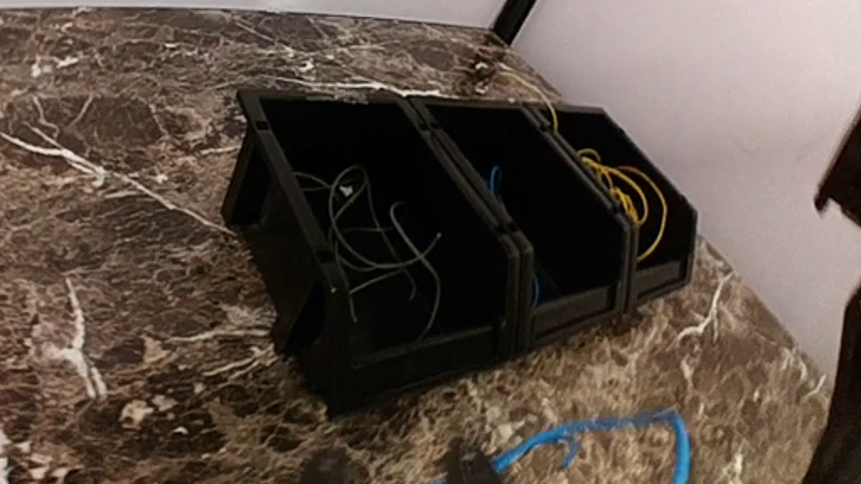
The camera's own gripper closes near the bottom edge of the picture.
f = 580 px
To be level with the three-compartment black bin seen at x=393, y=272, the gripper must still advance 242 millimeters.
